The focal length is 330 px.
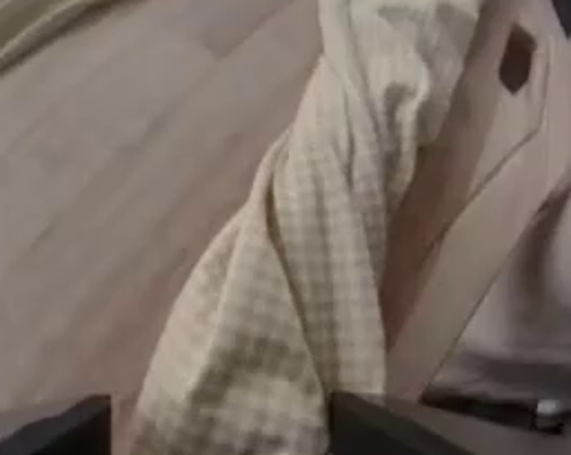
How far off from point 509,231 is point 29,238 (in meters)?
0.244

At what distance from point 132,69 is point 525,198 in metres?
0.241

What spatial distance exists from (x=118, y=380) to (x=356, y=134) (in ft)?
0.431

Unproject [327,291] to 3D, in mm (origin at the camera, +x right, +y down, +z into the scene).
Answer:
(14, 21, 111)

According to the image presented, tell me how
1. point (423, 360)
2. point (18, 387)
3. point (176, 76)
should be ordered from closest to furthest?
point (18, 387), point (423, 360), point (176, 76)

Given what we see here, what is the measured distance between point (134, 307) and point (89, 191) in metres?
0.060

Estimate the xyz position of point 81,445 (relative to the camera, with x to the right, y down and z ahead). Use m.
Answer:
(-0.044, 0.050, 0.058)

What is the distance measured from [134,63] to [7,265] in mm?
132

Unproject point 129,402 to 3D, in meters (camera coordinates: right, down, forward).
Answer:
(-0.058, 0.068, 0.109)

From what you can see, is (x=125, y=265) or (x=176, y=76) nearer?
(x=125, y=265)

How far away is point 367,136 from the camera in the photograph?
0.403 ft

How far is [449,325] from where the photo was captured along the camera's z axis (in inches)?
5.78

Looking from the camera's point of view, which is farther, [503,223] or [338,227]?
[503,223]

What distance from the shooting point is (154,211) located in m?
0.139

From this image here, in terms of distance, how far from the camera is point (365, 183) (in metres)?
0.120

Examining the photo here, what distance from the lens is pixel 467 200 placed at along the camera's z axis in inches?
6.85

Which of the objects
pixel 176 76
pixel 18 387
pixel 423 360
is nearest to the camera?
pixel 18 387

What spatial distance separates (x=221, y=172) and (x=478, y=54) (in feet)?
0.729

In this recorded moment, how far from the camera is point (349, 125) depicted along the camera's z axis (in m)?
0.123

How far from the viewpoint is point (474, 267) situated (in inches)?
6.31

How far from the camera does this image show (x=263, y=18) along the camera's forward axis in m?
0.200

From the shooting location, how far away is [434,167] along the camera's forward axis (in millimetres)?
178

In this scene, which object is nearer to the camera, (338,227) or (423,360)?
(338,227)
